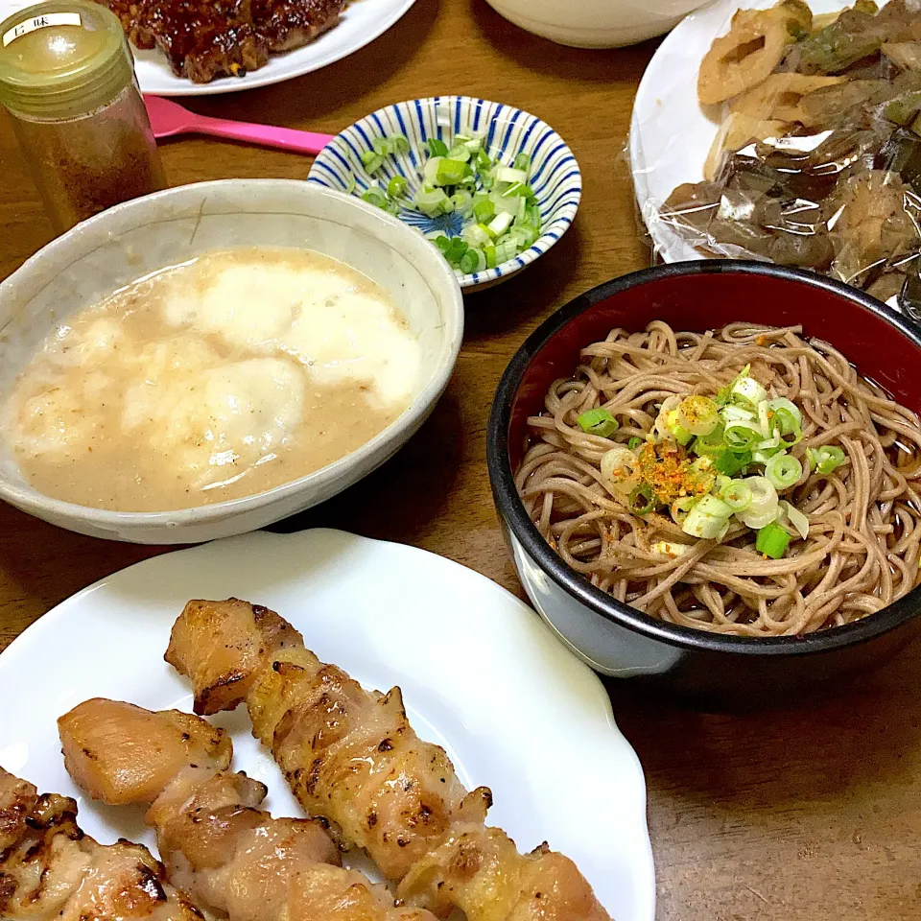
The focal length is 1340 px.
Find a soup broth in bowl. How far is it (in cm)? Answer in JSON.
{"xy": [212, 383], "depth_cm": 43.5}
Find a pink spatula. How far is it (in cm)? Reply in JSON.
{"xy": [223, 127], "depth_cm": 54.9}
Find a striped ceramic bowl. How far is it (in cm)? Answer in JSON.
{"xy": [444, 127], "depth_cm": 53.4}
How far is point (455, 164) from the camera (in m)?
0.514
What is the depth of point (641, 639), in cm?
36.2
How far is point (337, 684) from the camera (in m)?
0.384
